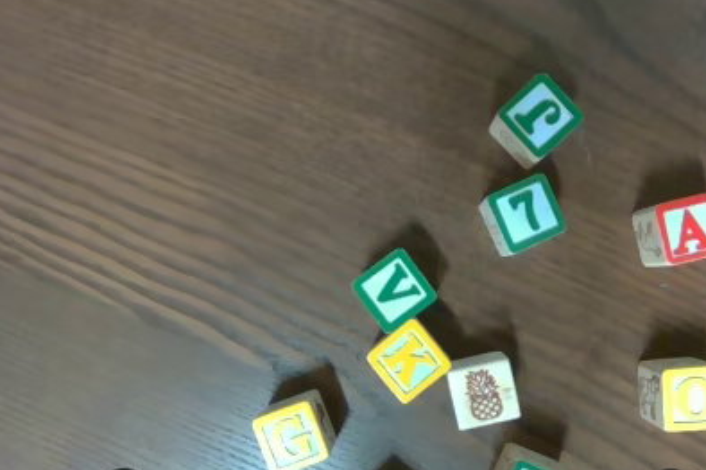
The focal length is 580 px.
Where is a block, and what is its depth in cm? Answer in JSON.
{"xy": [540, 117], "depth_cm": 27.2}
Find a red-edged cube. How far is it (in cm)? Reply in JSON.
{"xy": [680, 226], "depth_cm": 27.1}
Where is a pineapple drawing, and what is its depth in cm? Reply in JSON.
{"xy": [484, 397], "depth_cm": 27.5}
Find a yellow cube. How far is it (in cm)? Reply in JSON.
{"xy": [409, 361], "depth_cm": 27.6}
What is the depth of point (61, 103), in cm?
30.7
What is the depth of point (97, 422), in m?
0.312
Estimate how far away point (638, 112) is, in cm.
29.9
